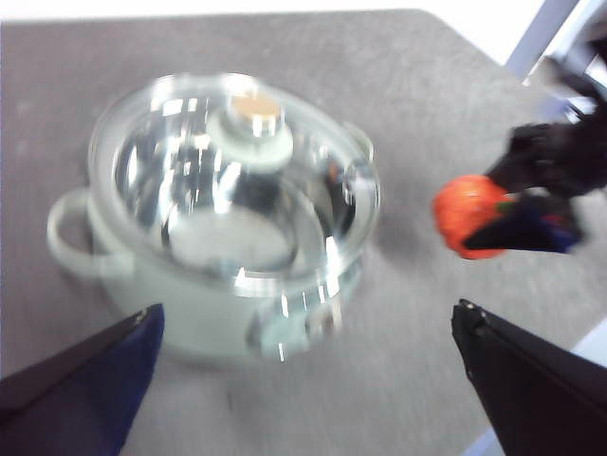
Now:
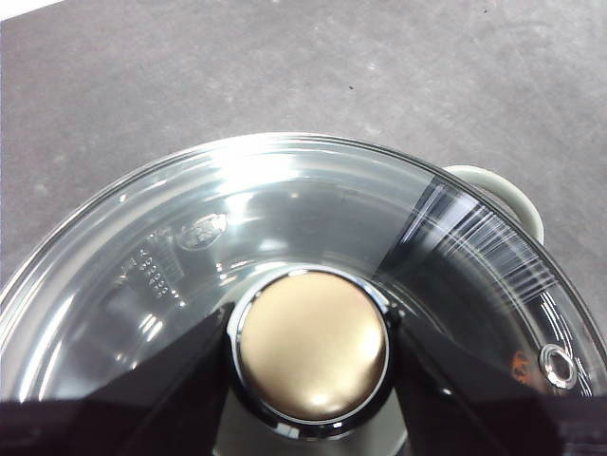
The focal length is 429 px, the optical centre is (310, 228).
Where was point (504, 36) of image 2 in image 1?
[405, 107]
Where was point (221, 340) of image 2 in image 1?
on the gripper
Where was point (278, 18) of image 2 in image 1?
[263, 64]
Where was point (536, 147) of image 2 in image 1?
[408, 166]
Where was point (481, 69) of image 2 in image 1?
[386, 120]
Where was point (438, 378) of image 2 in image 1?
on the gripper
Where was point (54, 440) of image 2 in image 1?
on the gripper
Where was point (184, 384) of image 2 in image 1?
on the gripper
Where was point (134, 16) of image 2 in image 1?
[167, 39]
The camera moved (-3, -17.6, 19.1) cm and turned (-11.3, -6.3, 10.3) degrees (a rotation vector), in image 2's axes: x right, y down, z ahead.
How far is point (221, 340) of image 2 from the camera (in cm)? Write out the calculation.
Match in image 1: it moves with the camera, so can't triangulate
Depth ≈ 10.7 cm
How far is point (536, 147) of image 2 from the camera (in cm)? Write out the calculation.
Match in image 1: (408, 166)
Lens distortion: small
Corrected for the turn = (408, 166) rotated by (11.3, 6.3, -10.3) degrees = (444, 50)
Disparity in y = 50 − 147 = -97 px
Pixels from centre = 50 − 228 = -178 px
Depth = (focal length × move down − pixels from centre × move ahead) ÷ disparity = (429 × (-17.6) − (-178) × 19.1) ÷ (-97) = (-7550.4 − (-3399.8)) ÷ (-97) = -4150.6 ÷ (-97) = 42.8 cm
